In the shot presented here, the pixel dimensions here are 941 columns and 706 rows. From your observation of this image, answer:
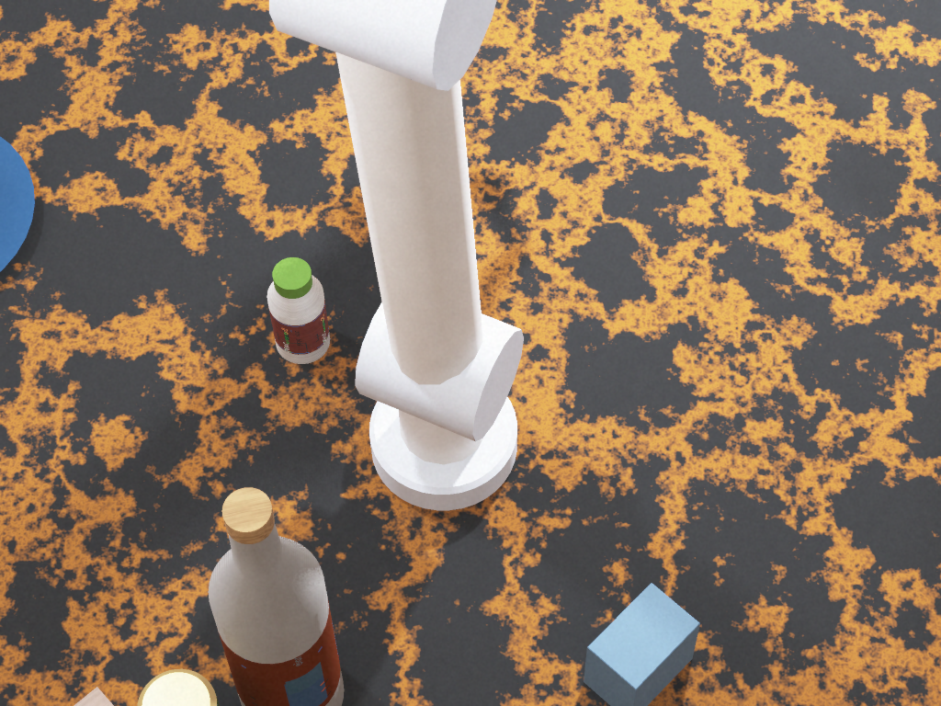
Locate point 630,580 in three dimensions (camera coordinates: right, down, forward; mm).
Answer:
(121, 172, 1470)

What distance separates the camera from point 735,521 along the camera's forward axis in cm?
149.4

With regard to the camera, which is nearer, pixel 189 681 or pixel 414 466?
pixel 189 681

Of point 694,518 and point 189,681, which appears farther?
point 694,518

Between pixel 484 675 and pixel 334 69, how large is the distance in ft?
1.93

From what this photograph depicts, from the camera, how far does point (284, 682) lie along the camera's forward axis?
1309mm

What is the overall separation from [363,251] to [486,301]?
0.377 ft

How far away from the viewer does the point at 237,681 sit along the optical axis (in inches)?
52.85

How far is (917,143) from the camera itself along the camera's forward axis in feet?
5.51

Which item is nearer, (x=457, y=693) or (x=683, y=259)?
(x=457, y=693)

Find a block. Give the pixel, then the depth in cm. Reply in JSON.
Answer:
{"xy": [640, 650], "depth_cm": 136.9}

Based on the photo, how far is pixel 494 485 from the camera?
1.50m

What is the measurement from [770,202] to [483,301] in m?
0.26

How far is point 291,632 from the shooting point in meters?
1.25

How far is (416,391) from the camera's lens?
1.38 m

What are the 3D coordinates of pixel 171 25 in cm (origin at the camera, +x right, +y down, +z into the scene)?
(-27.1, -29.7, 175.8)

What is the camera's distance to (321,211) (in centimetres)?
164.9

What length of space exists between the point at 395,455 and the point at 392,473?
1.5 centimetres
